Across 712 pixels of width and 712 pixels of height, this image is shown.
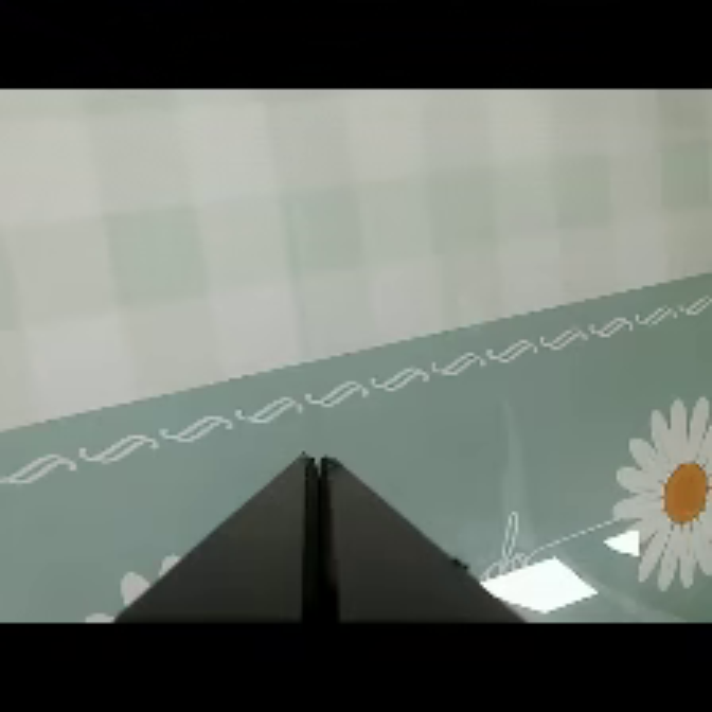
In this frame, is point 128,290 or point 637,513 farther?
point 637,513

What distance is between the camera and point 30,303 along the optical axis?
0.983 ft

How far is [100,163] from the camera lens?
0.30 m

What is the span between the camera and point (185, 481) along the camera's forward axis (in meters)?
0.33

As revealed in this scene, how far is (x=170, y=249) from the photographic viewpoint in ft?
1.05

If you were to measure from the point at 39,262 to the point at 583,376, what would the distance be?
279 mm

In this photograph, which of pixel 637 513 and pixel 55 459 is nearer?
pixel 55 459

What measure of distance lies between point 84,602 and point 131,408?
8.4 cm

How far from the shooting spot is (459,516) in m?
0.39

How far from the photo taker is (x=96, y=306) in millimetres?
310

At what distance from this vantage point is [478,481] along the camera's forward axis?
1.287 feet

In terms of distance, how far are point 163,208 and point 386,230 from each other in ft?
0.34

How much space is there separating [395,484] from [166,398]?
120 mm

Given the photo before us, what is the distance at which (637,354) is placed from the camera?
16.83 inches

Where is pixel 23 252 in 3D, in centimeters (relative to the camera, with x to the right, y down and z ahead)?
(-12.0, -4.5, 29.7)

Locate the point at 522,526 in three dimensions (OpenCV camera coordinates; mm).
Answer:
(102, 84, 406)

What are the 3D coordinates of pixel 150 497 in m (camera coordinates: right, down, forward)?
(-0.077, 0.055, 0.327)

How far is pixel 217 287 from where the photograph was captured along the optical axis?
12.95 inches

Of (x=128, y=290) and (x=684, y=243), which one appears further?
(x=684, y=243)

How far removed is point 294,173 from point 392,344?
0.303ft

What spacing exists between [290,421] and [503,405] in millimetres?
117
